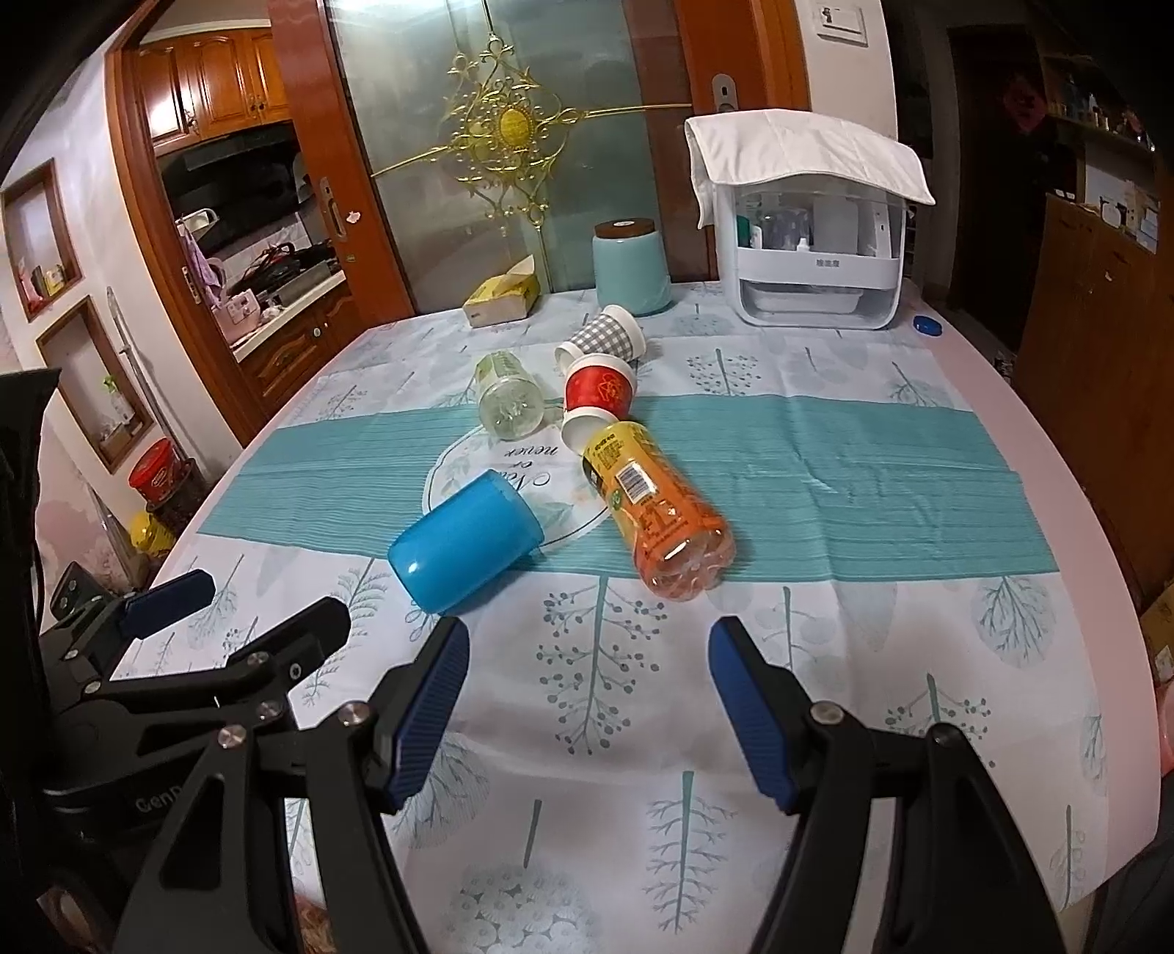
Length of the orange juice bottle? Tell me briefly.
It's 13.5 cm long.

Depth of the orange juice bottle from the viewer? Tell me briefly.
I'd estimate 25.2 cm.

Could you tell me the width of the orange juice bottle? Tell me briefly.
It measures about 5.4 cm.

To pick up the blue cup located at column 467, row 541, how wide is it across? Tell me briefly.
6.3 cm or so.

What is the true length of the blue cup located at column 467, row 541, not its size in pixels? Tell me briefly.
Approximately 10.0 cm.

Looking at this photo, what's the depth of the towel located at column 748, row 147? Tell me briefly.
36.0 cm from the camera.

